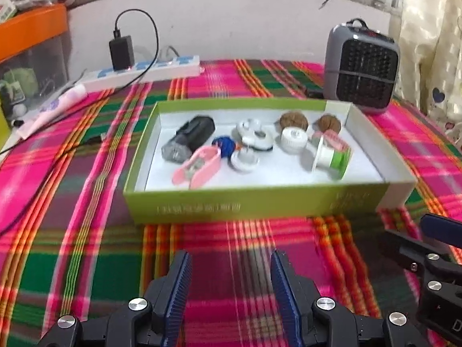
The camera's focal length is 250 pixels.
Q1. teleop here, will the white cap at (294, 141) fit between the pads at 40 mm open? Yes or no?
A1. Yes.

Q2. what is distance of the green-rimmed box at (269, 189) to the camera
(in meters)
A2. About 0.161 m.

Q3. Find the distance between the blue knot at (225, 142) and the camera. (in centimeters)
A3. About 22.2 cm.

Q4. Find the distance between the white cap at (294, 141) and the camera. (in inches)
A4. About 9.1 in.

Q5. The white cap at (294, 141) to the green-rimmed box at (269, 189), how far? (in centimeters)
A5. About 9.4 cm.

